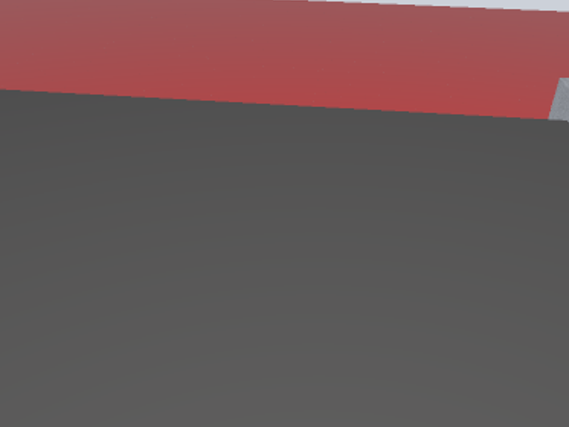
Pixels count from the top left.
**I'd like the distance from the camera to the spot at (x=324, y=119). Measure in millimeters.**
528 millimetres

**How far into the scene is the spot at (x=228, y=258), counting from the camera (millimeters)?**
334 millimetres

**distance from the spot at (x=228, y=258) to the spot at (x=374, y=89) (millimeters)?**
2361 millimetres

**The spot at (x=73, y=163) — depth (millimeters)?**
449 millimetres

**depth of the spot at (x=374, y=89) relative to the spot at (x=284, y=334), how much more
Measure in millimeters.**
2291 millimetres

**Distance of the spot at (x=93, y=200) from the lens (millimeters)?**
398 millimetres

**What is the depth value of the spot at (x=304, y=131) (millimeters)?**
503 millimetres

